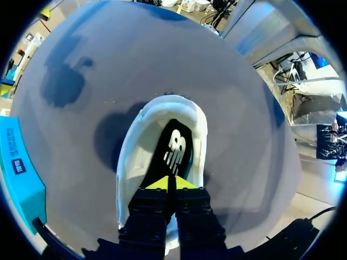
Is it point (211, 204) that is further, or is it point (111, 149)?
point (211, 204)

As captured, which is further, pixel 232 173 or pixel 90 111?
pixel 232 173

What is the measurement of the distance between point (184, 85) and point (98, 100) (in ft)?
0.539

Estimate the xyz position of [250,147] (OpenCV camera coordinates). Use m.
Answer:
(0.177, 0.034, 0.216)

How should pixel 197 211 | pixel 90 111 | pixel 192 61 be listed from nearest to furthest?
pixel 197 211
pixel 90 111
pixel 192 61

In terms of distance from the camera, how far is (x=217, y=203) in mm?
204

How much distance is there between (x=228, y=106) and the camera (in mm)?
208

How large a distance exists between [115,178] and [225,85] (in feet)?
0.937

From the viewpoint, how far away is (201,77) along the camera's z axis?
201 millimetres

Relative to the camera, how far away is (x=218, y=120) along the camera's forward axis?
204 mm

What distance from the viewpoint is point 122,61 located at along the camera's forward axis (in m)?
0.180

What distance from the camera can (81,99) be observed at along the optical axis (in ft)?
0.551

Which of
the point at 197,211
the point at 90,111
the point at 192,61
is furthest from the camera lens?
the point at 192,61

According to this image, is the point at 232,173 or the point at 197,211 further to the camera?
the point at 232,173

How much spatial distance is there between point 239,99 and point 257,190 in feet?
0.822

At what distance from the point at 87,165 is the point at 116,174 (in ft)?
0.211

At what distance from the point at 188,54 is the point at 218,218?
0.382 metres

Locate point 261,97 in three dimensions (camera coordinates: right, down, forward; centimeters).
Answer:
(23.6, -9.4, 22.5)

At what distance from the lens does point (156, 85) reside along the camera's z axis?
189 mm

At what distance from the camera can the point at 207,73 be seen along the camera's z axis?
20.3cm

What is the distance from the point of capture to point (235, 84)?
213 mm

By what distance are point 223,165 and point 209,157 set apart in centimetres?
3.6

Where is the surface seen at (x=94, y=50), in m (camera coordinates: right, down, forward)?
(-0.183, -0.192, 0.170)
